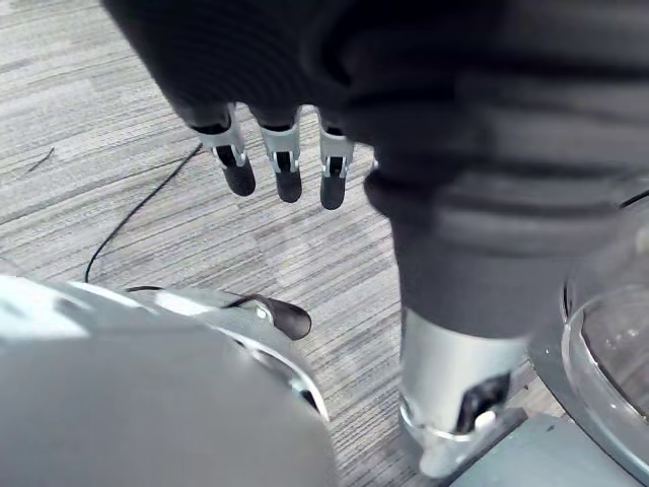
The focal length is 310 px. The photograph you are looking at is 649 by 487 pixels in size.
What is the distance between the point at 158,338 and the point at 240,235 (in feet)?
1.448

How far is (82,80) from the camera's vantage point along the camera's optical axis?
56.8cm

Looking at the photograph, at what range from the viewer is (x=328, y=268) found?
24.25 inches

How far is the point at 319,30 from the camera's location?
47mm

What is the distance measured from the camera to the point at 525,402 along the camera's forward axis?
647 mm

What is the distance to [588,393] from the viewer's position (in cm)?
31.3

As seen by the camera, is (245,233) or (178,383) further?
(245,233)

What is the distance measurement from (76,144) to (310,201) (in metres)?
0.431

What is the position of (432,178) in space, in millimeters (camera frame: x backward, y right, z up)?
(-54, 18, 13)

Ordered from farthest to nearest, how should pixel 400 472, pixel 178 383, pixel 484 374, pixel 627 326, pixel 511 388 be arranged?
pixel 511 388 → pixel 400 472 → pixel 627 326 → pixel 178 383 → pixel 484 374

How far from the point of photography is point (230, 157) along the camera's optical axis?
0.152 metres

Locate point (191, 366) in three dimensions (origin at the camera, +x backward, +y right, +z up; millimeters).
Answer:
(-162, -74, -60)

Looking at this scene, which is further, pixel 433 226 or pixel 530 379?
pixel 530 379

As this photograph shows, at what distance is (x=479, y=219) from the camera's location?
5.6 centimetres

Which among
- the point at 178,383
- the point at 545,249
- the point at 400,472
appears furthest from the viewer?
the point at 400,472

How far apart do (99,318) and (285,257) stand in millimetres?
450

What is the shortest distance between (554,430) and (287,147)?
2.260 feet

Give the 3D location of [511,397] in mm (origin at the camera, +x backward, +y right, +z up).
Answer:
(-644, 374, -301)

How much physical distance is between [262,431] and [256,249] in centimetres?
44.0

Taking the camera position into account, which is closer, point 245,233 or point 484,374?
point 484,374

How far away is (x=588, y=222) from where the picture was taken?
0.052 metres

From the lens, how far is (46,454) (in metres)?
0.101

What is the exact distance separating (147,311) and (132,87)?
60.7 centimetres
